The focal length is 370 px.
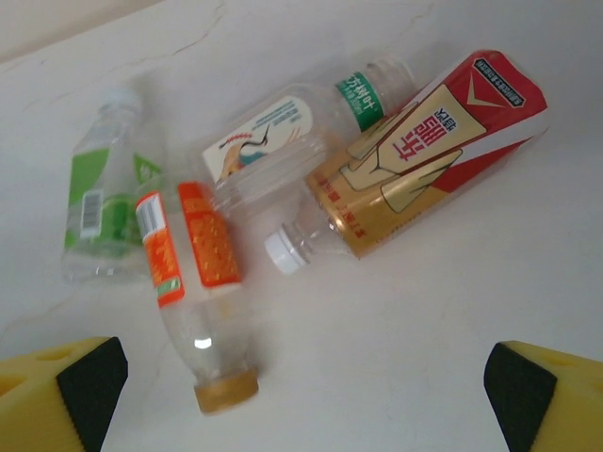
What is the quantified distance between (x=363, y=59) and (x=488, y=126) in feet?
0.456

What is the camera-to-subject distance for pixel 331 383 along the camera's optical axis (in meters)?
0.253

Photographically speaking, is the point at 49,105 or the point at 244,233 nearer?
the point at 244,233

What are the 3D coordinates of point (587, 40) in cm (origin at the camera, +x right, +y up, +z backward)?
(20.6, 13.3, -26.3)

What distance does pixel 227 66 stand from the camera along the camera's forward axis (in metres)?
0.333

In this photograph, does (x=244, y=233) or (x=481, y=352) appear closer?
(x=481, y=352)

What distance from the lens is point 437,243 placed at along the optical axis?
0.257 m

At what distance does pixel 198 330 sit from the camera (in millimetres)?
236

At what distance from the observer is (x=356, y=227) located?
21.4 centimetres

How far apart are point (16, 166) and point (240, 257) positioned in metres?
0.265

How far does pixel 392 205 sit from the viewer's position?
212 millimetres

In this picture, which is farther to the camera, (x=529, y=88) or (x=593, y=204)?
(x=593, y=204)

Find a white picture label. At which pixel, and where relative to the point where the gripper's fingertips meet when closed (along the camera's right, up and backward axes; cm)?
(273, 132), offset (-1.8, 9.5, -14.7)

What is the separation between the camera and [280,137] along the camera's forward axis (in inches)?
9.41

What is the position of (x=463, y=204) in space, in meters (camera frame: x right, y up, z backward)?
(0.114, 0.015, -0.258)

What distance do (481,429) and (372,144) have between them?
187 mm

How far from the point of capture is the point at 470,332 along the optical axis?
0.239 metres

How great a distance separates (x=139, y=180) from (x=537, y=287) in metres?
0.290
